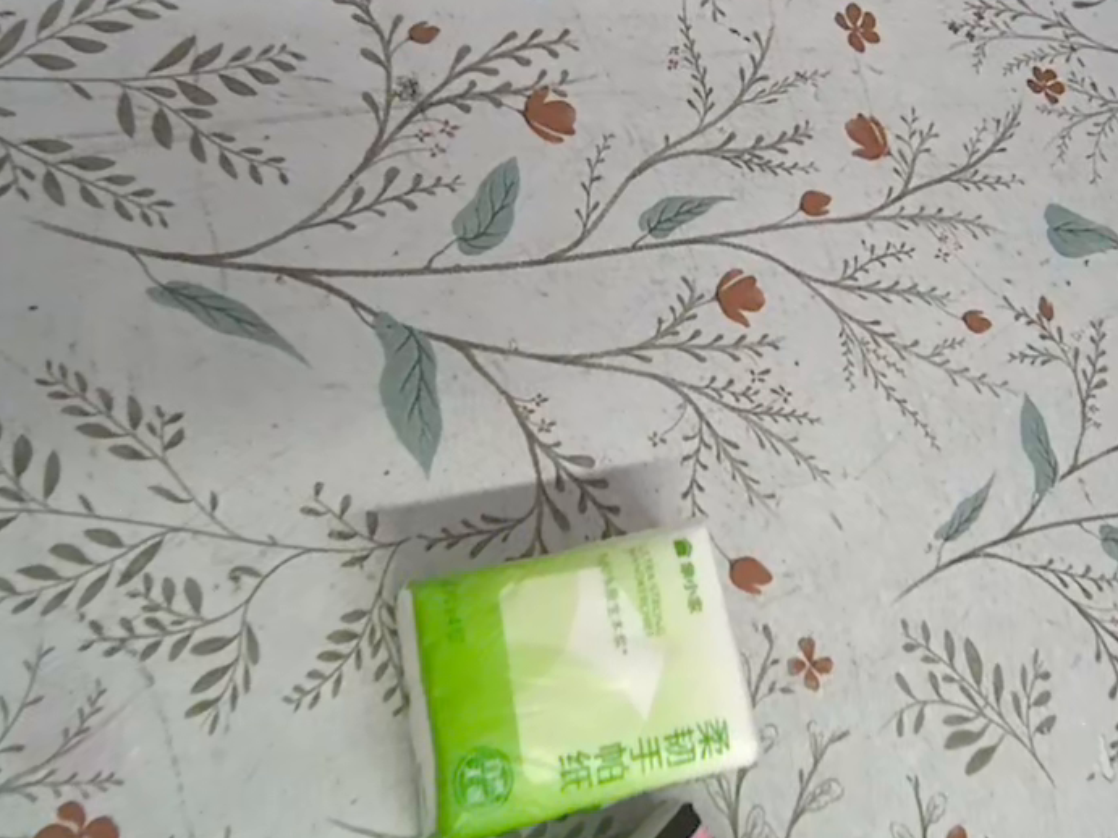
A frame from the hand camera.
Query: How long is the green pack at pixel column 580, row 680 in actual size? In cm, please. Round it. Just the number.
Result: 7
